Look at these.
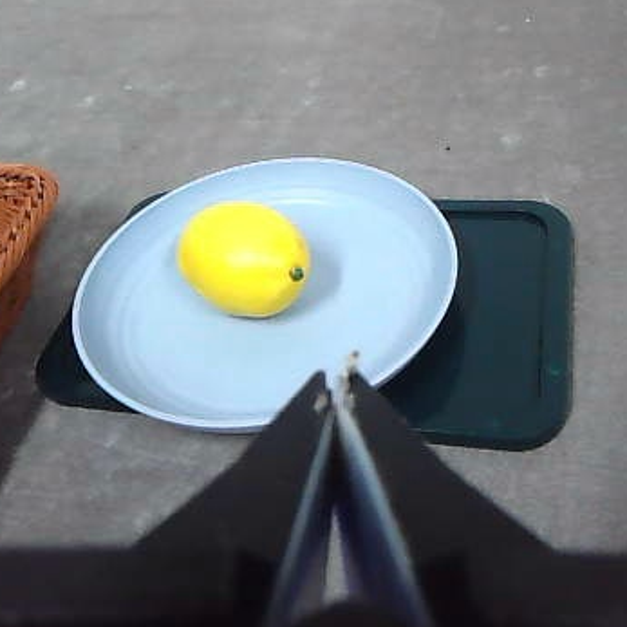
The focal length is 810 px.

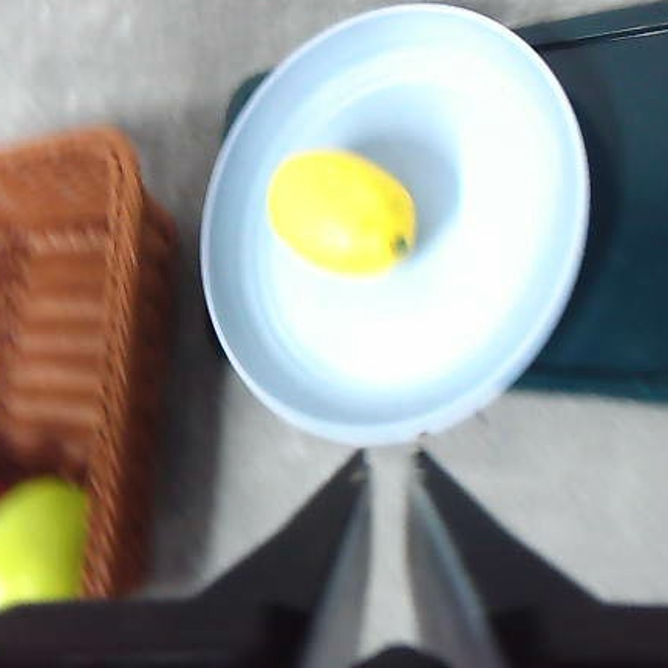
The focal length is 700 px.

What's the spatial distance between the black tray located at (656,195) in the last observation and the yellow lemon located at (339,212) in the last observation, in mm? 127 millimeters
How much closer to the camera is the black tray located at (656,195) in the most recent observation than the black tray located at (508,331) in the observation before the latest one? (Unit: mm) 119 millimeters
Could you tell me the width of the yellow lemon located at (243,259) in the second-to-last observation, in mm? 65 millimeters
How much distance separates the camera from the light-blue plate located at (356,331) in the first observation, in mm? 404 millimeters
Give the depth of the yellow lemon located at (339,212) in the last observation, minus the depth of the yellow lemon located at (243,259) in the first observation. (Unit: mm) -104 millimeters
